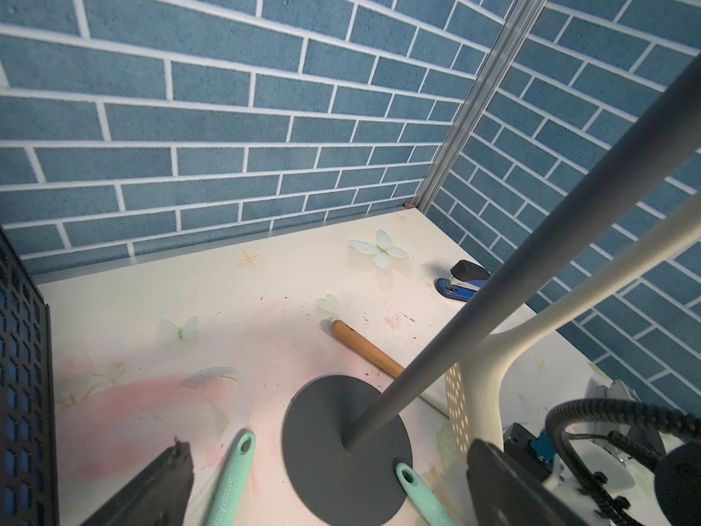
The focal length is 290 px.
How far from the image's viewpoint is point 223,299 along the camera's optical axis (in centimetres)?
36.3

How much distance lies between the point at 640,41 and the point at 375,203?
0.440 m

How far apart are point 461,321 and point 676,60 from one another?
22.03 inches

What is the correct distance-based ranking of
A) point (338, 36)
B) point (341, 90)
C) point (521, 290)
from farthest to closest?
point (341, 90) > point (338, 36) > point (521, 290)

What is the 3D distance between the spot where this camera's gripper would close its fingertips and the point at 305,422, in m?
0.230

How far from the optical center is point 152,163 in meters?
0.328

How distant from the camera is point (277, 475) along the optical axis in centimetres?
25.6

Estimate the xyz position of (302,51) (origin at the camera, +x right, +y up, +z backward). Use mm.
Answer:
(-57, 231, -357)

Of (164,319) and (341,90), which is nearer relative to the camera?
(164,319)

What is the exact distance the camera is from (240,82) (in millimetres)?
334

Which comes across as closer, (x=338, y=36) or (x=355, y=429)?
(x=355, y=429)

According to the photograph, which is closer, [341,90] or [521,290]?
[521,290]

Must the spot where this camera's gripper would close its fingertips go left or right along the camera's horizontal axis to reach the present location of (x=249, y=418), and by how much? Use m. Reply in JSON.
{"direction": "left", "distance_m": 0.095}

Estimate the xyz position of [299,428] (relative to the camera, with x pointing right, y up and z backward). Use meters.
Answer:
(-0.053, -0.159, -0.288)

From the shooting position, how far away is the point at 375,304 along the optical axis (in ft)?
1.473

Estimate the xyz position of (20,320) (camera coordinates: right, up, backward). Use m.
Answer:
(-0.265, -0.042, -0.214)

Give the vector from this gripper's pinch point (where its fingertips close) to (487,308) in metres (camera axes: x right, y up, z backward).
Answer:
(0.075, 0.034, -0.061)

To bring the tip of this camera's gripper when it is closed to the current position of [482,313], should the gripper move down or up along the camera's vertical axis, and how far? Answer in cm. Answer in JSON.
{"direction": "up", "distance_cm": 3.1}

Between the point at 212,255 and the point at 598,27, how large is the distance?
2.164ft

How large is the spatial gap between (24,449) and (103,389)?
8.1 centimetres

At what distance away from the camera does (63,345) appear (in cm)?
26.5

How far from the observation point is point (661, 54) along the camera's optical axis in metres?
0.464

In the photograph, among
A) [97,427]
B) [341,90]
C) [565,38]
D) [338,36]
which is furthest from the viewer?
[565,38]

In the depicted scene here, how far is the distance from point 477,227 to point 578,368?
0.309 m

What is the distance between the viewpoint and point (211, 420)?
0.878 ft

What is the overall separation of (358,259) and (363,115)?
8.37 inches

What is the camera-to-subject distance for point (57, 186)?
0.935 ft
